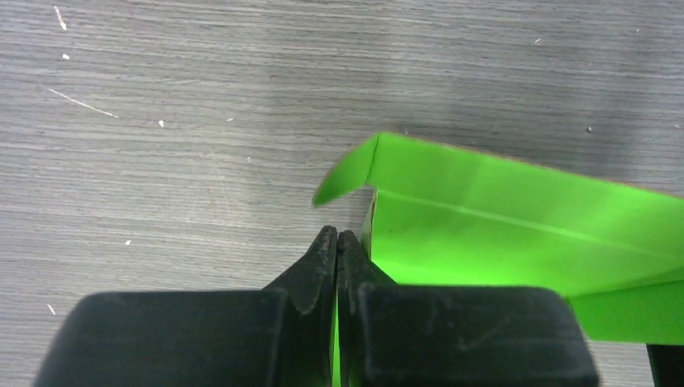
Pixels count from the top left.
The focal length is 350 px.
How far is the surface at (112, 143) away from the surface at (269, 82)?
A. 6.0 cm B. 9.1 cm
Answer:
B. 9.1 cm
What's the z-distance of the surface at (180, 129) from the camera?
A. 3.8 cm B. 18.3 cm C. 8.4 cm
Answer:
B. 18.3 cm
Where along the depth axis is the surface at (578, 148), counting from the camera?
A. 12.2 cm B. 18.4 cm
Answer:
B. 18.4 cm
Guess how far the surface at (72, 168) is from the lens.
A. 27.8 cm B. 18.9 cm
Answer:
B. 18.9 cm
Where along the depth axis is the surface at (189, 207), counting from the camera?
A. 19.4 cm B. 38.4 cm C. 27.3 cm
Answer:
A. 19.4 cm
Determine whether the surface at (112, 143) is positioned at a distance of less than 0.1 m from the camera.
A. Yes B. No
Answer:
B. No
